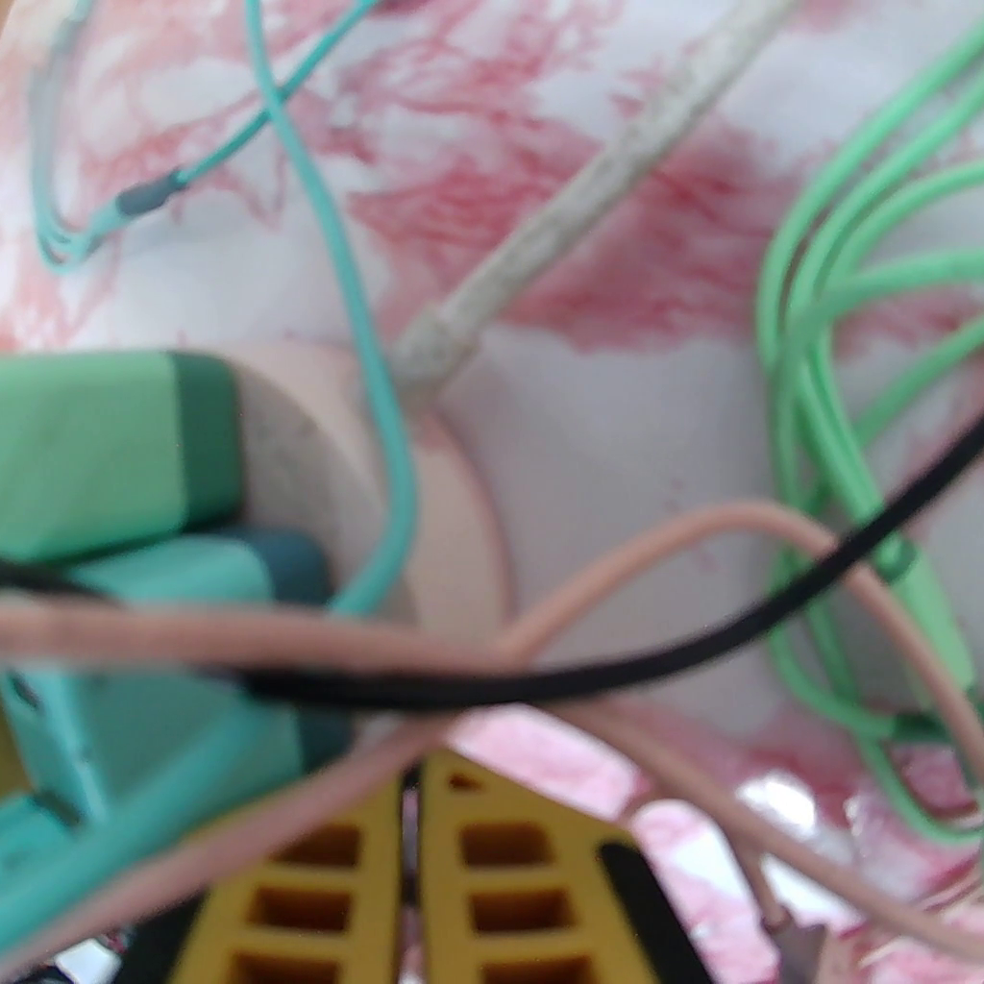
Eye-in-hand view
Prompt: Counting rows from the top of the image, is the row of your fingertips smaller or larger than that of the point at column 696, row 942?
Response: Smaller

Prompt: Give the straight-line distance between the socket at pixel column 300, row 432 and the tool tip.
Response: 5.7 centimetres

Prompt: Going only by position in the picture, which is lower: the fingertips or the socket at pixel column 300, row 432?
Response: The fingertips

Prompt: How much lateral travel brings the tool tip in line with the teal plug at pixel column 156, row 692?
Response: Left 3.1 centimetres

